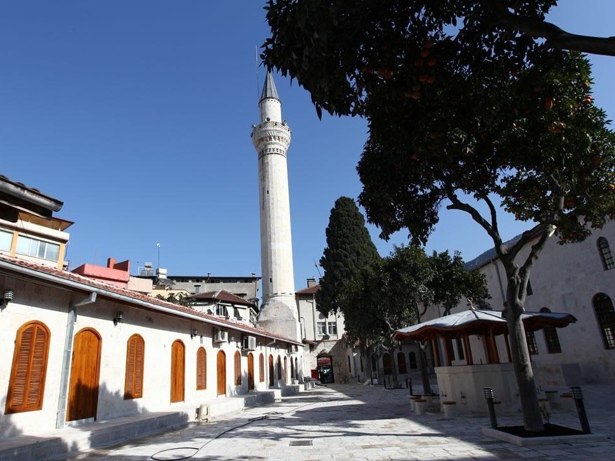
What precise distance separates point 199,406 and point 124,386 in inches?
93.7

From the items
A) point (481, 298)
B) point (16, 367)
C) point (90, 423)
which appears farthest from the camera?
point (481, 298)

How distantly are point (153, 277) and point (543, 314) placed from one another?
149 feet

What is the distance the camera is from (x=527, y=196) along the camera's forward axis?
848 centimetres

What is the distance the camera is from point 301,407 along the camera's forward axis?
14.8 meters

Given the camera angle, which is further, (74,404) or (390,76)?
(74,404)

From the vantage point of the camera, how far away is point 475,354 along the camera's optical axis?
28.9 meters

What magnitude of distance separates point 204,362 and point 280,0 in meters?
12.6

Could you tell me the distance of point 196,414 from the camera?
1110cm

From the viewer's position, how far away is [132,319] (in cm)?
1021

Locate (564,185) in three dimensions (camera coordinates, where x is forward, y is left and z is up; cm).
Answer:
(725, -451, 78)

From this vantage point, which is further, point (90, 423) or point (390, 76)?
point (90, 423)

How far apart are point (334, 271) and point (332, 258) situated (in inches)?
51.8

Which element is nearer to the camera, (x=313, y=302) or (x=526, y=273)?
(x=526, y=273)

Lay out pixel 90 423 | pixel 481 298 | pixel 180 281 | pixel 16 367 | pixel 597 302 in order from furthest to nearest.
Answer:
pixel 180 281, pixel 481 298, pixel 597 302, pixel 90 423, pixel 16 367

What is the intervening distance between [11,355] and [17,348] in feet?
0.52

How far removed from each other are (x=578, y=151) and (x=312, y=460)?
6.74 meters

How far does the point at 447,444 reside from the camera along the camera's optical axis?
6.72 metres

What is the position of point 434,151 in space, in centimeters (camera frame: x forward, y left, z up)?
(631, -197, 122)

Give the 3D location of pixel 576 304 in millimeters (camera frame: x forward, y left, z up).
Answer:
(18603, -12159, -3388)

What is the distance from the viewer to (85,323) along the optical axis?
8447 mm

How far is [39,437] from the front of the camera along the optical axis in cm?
654

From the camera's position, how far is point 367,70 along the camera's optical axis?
5141mm
